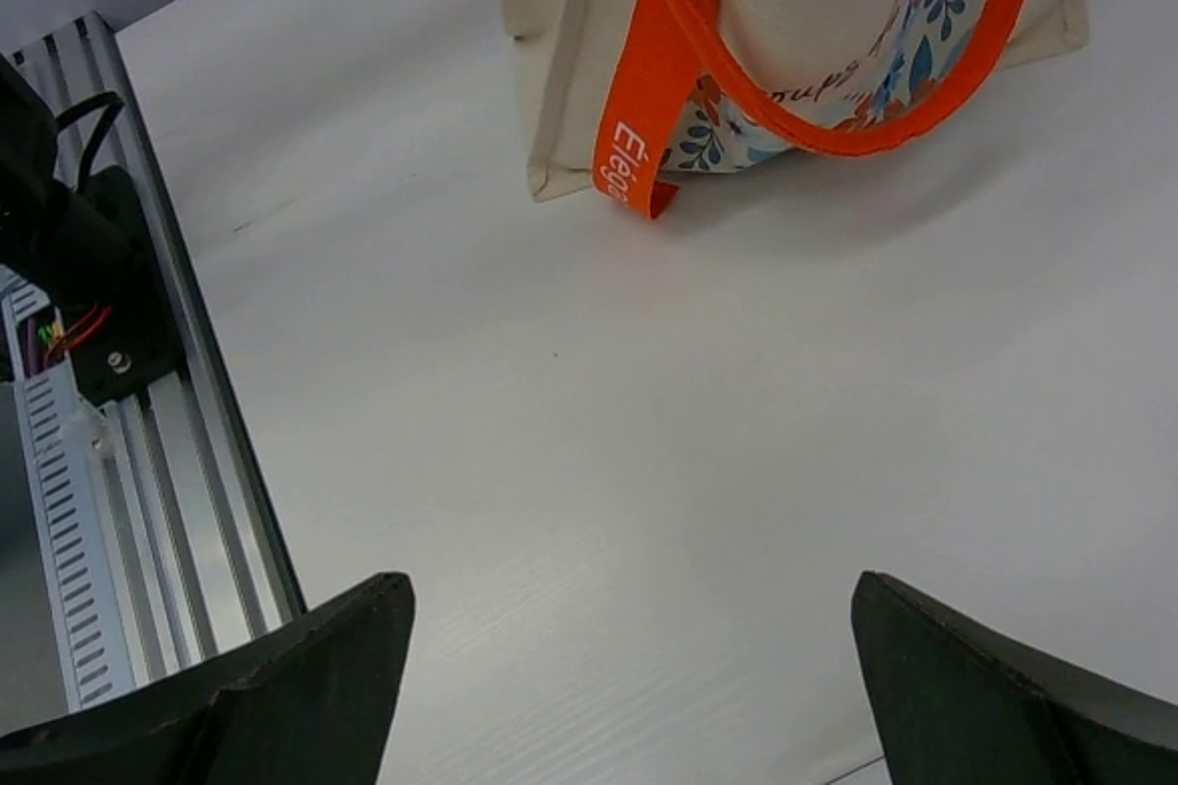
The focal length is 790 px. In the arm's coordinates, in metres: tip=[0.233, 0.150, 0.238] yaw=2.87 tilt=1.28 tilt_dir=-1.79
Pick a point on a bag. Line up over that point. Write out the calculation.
Bag: at (681, 89)
Where the gripper would land: (721, 731)
Offset right in the picture ≈ 0.004 m
Offset up in the picture ≈ 0.258 m
Picture right, in the arm's axes = (cos(yaw), sin(yaw)) = (cos(2.87), sin(2.87)) = (-0.963, 0.268)
Picture up, in the arm's axes = (-sin(yaw), cos(yaw)) = (-0.268, -0.963)
Move = offset right × picture right + offset up × picture up = 0.004 × (-0.963, 0.268) + 0.258 × (-0.268, -0.963) = (-0.073, -0.247) m
Target = tip + move = (0.233, 0.150) + (-0.073, -0.247) = (0.160, -0.097) m
Length of the move = √((-0.073)² + (-0.247)²) = 0.258 m
Lined up before the move (within 0.02 m)? 0.258 ≥ 0.02, so no
